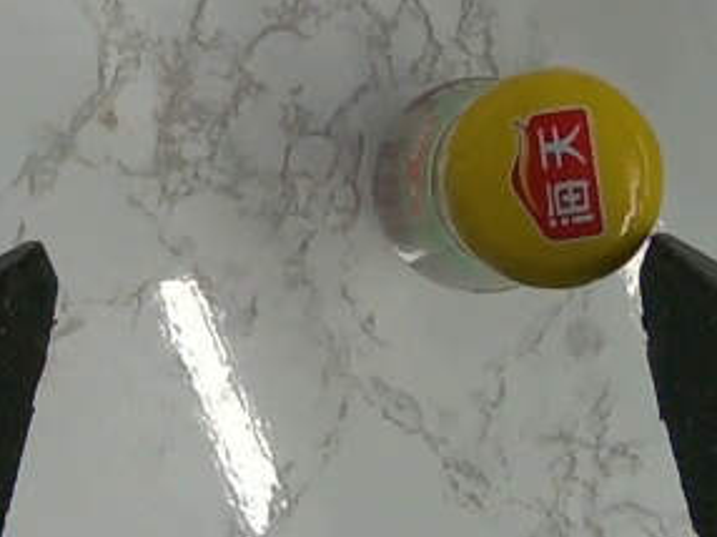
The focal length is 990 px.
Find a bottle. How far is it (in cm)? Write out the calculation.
Pixel: (520, 179)
Edge pixels: (515, 77), (522, 285)
Size in the image = sqrt((522 - 515)^2 + (285 - 77)^2) = 208 px
True size ≈ 3.1 cm
Distance = focal length * true size / size in the image = 990 * 3.1 / 208 = 14.8 cm
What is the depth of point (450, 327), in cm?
33.1
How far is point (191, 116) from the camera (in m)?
0.336
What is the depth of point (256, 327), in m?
0.332
